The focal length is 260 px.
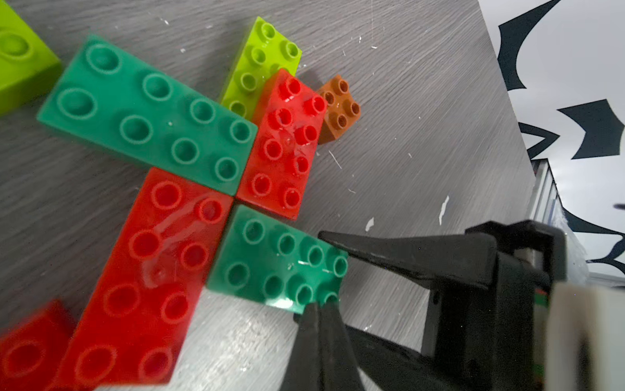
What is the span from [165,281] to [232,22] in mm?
137

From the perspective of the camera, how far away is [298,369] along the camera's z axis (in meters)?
0.068

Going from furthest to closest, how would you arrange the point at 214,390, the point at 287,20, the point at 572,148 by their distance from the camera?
the point at 572,148
the point at 287,20
the point at 214,390

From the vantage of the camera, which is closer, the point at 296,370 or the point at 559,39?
the point at 296,370

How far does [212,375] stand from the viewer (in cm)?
14.0

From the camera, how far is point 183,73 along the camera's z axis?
0.438 ft

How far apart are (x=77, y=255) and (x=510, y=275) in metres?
0.171

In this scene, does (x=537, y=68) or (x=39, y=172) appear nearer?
(x=39, y=172)

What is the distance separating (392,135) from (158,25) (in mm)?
189

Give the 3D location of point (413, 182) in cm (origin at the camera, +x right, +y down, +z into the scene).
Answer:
(9.8, -1.3, 25.3)

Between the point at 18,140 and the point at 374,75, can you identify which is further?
the point at 374,75

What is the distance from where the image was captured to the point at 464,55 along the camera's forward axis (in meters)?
0.344

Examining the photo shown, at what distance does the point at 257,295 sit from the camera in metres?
0.110

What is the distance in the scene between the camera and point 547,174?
51.0cm

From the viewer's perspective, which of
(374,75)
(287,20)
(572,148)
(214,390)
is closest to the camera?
(214,390)

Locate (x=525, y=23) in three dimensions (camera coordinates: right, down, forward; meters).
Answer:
(0.354, -0.269, 0.409)

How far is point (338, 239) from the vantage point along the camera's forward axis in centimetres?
13.1

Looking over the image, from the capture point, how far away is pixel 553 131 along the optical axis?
0.478 m

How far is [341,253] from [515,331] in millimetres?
71

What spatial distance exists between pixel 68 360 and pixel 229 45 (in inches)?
5.74

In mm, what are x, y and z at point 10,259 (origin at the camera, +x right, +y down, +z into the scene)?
(-109, 21, 99)

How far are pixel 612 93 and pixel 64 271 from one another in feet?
2.191

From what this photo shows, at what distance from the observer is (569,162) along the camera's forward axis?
0.492 meters
